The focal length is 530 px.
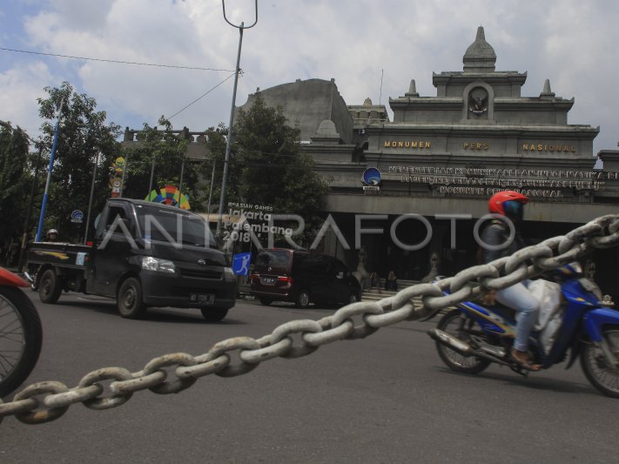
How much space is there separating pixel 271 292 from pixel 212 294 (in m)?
7.82

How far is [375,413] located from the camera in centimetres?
399

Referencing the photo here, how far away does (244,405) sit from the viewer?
4.01 meters

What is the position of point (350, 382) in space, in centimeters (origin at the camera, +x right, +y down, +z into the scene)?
(39, 142, 499)

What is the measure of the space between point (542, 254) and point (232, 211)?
23531 millimetres

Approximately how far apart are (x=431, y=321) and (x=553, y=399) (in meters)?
8.63

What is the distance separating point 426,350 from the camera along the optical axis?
25.0ft

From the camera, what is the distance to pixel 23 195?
38.7 m

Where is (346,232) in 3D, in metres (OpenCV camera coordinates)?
(2.21, 0.00, 32.08)

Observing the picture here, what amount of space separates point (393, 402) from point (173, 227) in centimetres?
624

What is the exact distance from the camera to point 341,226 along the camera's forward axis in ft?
105

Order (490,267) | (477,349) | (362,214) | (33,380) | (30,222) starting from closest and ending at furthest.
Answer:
(490,267) → (33,380) → (477,349) → (362,214) → (30,222)

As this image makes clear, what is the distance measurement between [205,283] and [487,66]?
32469mm

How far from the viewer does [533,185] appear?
30669mm

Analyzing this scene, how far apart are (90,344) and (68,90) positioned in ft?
85.0

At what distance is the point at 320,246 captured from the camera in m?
31.0

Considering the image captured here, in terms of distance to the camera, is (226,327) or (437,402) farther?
(226,327)

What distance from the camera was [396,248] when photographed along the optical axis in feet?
105

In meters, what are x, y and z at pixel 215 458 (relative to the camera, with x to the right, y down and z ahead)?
(-0.52, 1.25, 2.92)

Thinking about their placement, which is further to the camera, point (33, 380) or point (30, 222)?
point (30, 222)

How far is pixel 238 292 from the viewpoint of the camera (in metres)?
20.3

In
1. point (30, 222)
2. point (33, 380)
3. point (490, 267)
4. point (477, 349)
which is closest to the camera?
point (490, 267)

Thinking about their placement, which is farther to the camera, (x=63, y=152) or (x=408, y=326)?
(x=63, y=152)
